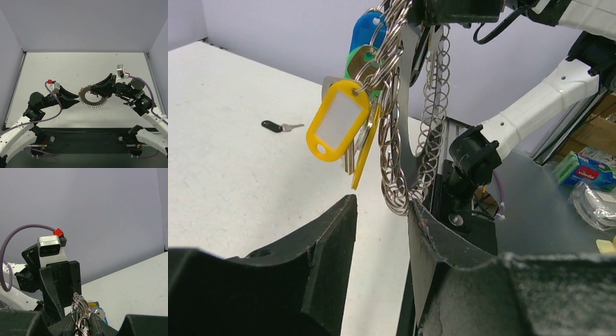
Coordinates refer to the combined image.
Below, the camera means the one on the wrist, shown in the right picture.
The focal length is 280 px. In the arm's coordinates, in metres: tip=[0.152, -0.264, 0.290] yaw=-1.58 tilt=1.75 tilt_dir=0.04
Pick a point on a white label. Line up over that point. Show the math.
White label: pixel (335, 121)
Spot straight below the gripper: (381, 202)
Error right in the picture ≈ -0.032 m
Error up in the picture ≈ 0.015 m
Picture right, in the arm's axes = (cos(yaw), sin(yaw)) = (cos(-1.58), sin(-1.58)) = (-0.009, -1.000)
Picture up, in the arm's axes = (-sin(yaw), cos(yaw)) = (1.000, -0.009)
Move = error right * picture right + error up * picture up = -0.032 * (-0.009, -1.000) + 0.015 * (1.000, -0.009) = (0.015, 0.032) m
Goal = tip + move = (0.152, -0.264) + (0.015, 0.032) = (0.167, -0.232) m
Distance to move = sqrt(0.015^2 + 0.032^2) = 0.035 m
Lined up to begin with (within 0.02 m)? 0.035 >= 0.02, so no
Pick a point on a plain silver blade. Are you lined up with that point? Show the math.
Plain silver blade: pixel (349, 159)
Spot straight below the gripper: (381, 202)
Error right in the picture ≈ -0.022 m
Error up in the picture ≈ 0.009 m
Picture right, in the arm's axes = (cos(yaw), sin(yaw)) = (cos(-1.58), sin(-1.58)) = (-0.009, -1.000)
Picture up, in the arm's axes = (-sin(yaw), cos(yaw)) = (1.000, -0.009)
Move = error right * picture right + error up * picture up = -0.022 * (-0.009, -1.000) + 0.009 * (1.000, -0.009) = (0.009, 0.022) m
Goal = tip + move = (0.152, -0.264) + (0.009, 0.022) = (0.161, -0.242) m
Distance to move = sqrt(0.009^2 + 0.022^2) = 0.024 m
Lined up (within 0.02 m)? 0.024 >= 0.02, so no
